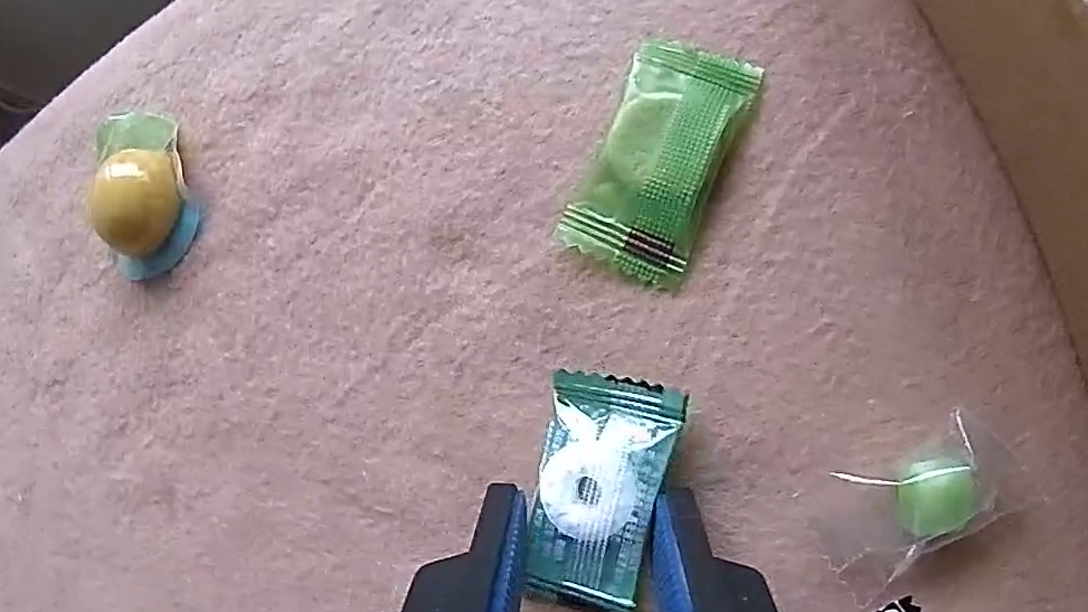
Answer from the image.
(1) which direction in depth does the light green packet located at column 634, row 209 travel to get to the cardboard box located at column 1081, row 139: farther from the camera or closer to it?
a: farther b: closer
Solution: b
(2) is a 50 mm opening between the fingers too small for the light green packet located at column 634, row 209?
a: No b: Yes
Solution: a
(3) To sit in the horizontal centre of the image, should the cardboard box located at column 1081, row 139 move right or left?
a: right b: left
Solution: b
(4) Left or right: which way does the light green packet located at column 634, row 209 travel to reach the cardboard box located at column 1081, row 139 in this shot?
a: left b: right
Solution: b
